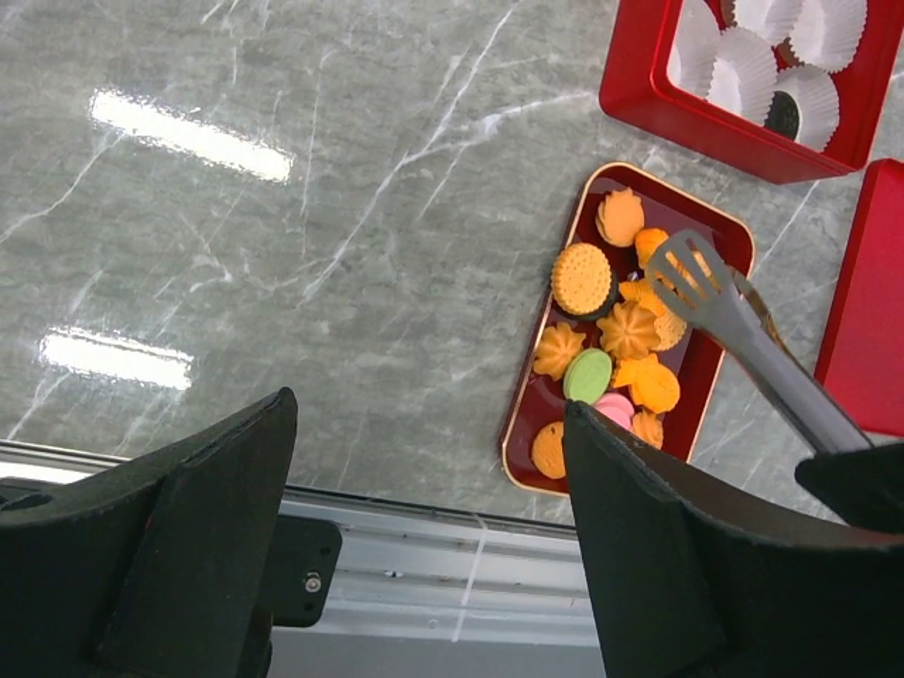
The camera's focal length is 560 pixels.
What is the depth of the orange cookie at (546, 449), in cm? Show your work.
True span ≈ 3.9 cm
Edges: (546, 426), (548, 477)
Span in pixels = √((548 - 546)² + (477 - 426)²) = 51 px
Distance from the camera = focal length · true span / span in pixels = 560 · 3.9 / 51 = 42.8 cm
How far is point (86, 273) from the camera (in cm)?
30.0
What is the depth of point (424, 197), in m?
0.358
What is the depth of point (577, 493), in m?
0.132
